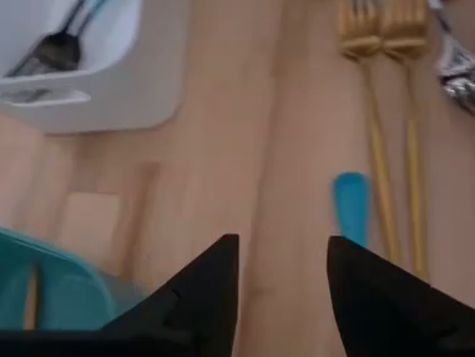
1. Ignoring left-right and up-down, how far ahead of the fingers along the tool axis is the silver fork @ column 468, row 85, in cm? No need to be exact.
15 cm
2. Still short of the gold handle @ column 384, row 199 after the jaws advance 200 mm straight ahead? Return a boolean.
false
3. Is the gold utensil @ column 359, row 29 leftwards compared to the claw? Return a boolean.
false
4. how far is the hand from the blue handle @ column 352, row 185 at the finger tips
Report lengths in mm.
141 mm
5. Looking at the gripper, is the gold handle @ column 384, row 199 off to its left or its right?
right
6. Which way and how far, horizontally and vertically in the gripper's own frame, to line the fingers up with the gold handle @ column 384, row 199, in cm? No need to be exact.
7 cm to the right, then 3 cm down
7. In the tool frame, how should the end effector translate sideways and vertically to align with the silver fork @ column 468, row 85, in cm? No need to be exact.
12 cm to the right, then 3 cm up
